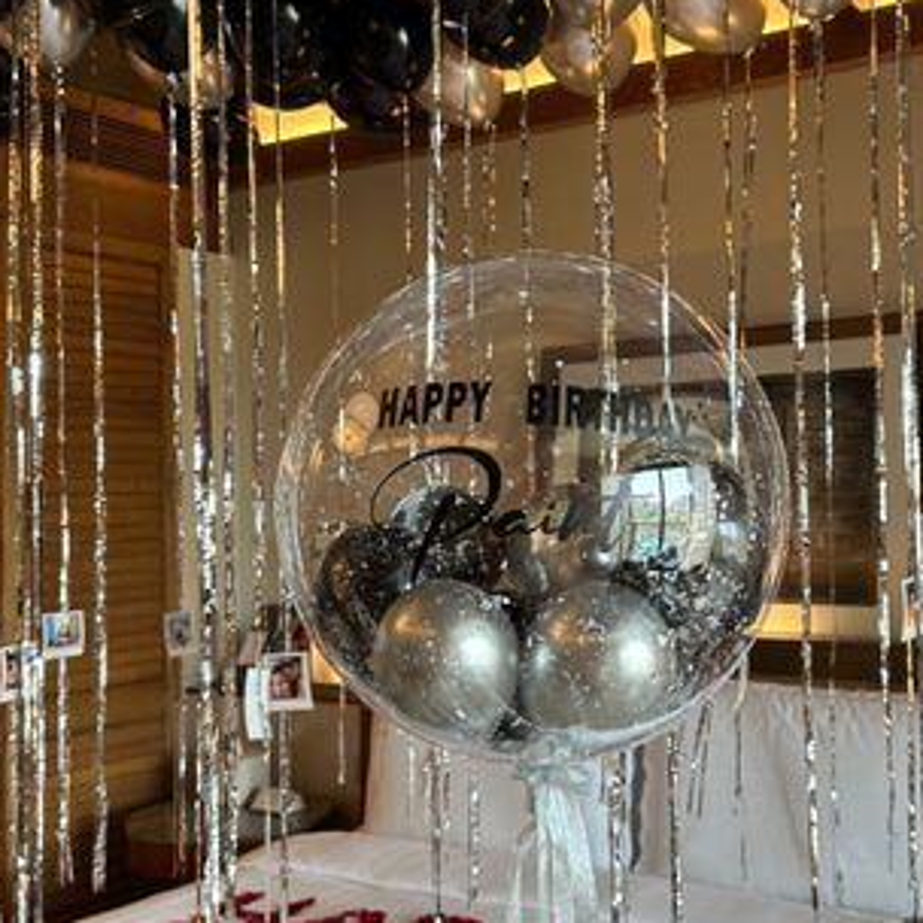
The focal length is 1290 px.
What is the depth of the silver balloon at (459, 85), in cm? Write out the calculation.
Edge pixels: (427, 72), (499, 112)
Actual span ≈ 17.0 cm
Span in pixels = √((499 - 427)² + (112 - 72)²) = 82 px
Depth = focal length × actual span / span in pixels = 1290 × 17.0 / 82 = 267.4 cm
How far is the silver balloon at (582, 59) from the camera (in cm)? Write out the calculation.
Edge pixels: (540, 58), (635, 58)
Actual span ≈ 19.1 cm
Span in pixels = 635 - 540 = 95 px
Depth = focal length × actual span / span in pixels = 1290 × 19.1 / 95 = 259.4 cm
